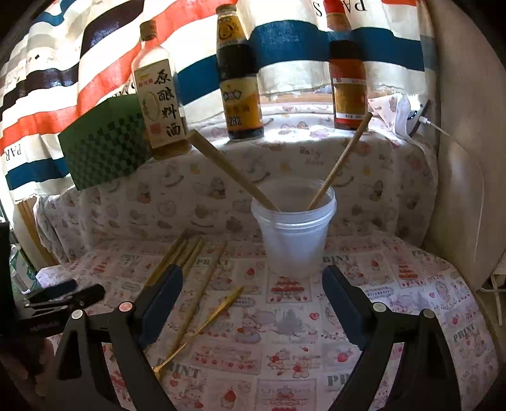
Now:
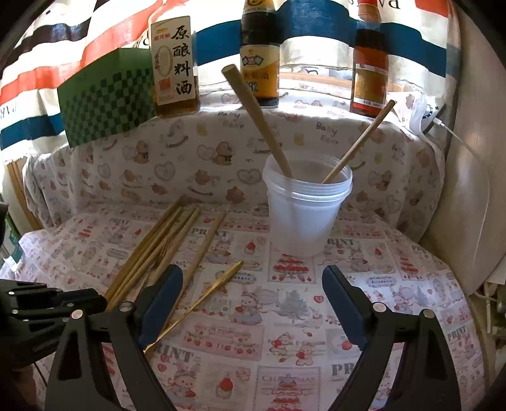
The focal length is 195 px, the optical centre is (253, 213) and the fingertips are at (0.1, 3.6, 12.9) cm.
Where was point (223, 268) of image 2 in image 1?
[226, 294]
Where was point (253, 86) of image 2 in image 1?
[237, 120]
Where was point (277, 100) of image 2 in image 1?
[262, 129]
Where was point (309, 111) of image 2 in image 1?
[292, 136]
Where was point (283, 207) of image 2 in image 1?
[272, 237]
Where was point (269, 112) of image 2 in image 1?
[253, 144]
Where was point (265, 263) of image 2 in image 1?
[263, 287]
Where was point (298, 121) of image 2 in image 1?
[282, 149]
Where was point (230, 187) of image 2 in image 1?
[227, 217]
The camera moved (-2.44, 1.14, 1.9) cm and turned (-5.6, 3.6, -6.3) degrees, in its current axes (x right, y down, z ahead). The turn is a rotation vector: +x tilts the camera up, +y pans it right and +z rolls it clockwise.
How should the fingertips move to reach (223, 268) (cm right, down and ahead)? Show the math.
Same point in image 1: (226, 294)
Lens distortion: too large to triangulate
Depth by eye ≈ 21.3 cm
Right of the camera ≈ -3.3 cm
Down from the camera ≈ 6.3 cm
From the fingertips = (right, down, depth) - fingertips = (-3.3, 6.3, 21.3) - (0.1, 3.6, 12.9) = (-3.4, 2.7, 8.4) cm
If I closed now, would that point be between the fingertips? no
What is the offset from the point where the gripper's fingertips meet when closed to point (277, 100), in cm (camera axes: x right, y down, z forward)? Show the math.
Same point in image 1: (262, 129)
Lens distortion: too large to triangulate
Depth by eye ≈ 25.5 cm
Right of the camera ≈ 3.7 cm
Down from the camera ≈ -17.0 cm
From the fingertips = (right, down, depth) - fingertips = (3.7, -17.0, 25.5) - (0.1, 3.6, 12.9) = (3.6, -20.6, 12.6) cm
If I closed now, would that point be between the fingertips? no
